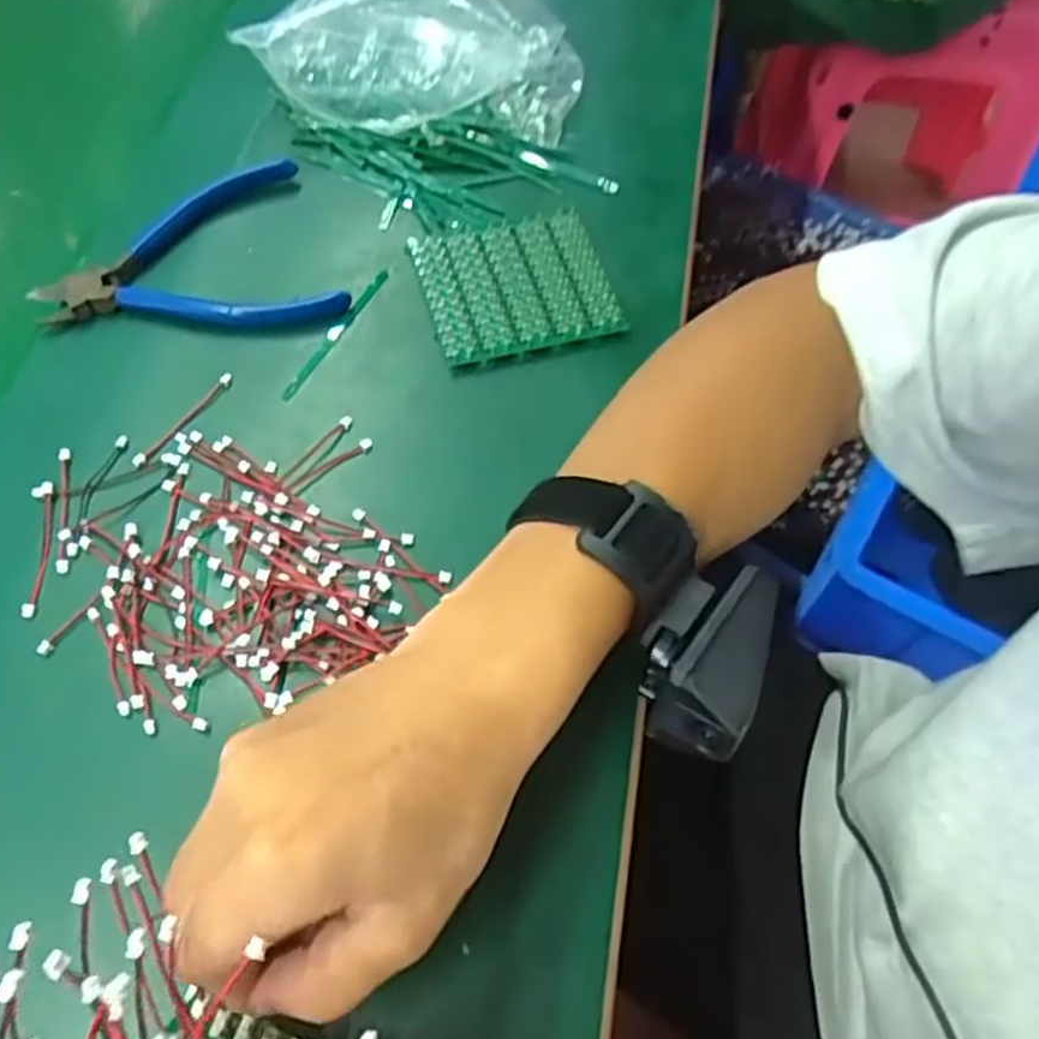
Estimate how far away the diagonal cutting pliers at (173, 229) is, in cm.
41.9
